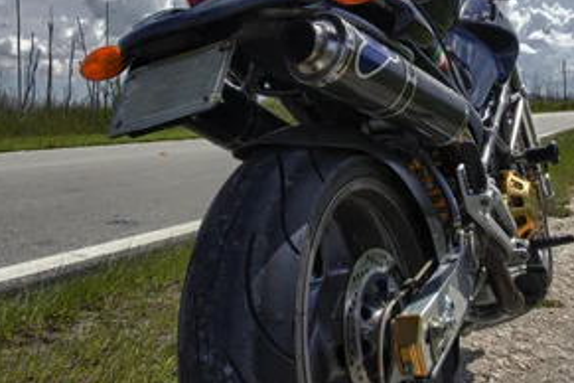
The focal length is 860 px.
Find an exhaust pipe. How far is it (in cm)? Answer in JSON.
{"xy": [371, 77], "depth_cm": 122.5}
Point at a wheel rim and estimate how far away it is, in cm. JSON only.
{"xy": [350, 332], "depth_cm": 125.6}
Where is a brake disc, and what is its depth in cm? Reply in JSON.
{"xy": [367, 318], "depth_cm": 129.4}
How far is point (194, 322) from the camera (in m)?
1.118
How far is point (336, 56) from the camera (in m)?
1.152
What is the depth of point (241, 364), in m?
1.070
